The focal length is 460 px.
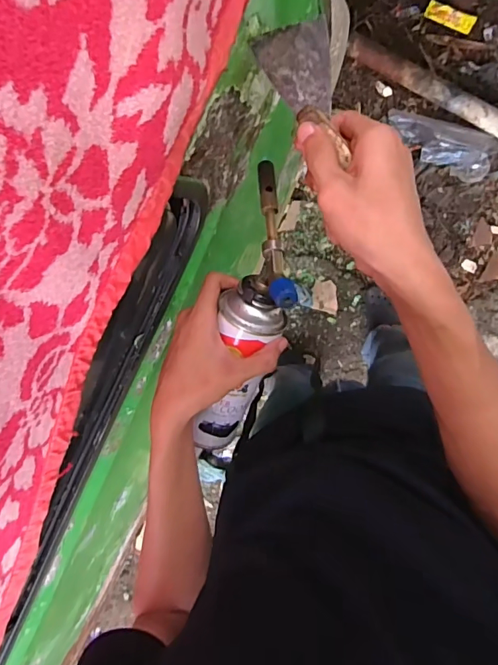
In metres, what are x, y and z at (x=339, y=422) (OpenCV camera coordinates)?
(0.095, 0.094, 0.486)

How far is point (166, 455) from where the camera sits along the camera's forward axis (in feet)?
1.346

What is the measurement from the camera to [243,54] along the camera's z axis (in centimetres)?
34.9

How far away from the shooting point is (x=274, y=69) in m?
0.339

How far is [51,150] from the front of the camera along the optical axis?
9.15 inches

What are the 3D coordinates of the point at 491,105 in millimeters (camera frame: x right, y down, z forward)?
(600, -560, 1121)

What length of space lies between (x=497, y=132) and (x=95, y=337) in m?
1.189

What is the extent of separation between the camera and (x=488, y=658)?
229 millimetres

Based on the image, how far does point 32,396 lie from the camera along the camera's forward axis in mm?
357

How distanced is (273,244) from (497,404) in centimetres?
20.9

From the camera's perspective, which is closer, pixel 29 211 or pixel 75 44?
pixel 75 44

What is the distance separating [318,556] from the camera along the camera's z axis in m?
0.326

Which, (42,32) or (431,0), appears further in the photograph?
(431,0)

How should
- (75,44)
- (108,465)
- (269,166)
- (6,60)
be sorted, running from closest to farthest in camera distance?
1. (6,60)
2. (75,44)
3. (269,166)
4. (108,465)

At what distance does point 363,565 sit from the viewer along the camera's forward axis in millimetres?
301

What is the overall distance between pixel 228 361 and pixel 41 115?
23.1cm

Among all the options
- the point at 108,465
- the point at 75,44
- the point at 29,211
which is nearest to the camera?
the point at 75,44

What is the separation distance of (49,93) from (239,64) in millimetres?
189

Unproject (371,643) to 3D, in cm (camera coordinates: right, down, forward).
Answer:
(6.6, 16.7, 25.0)

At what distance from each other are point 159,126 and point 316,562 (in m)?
0.307

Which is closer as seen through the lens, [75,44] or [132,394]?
[75,44]

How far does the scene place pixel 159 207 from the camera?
0.343 m

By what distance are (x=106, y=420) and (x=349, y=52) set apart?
45.41 inches
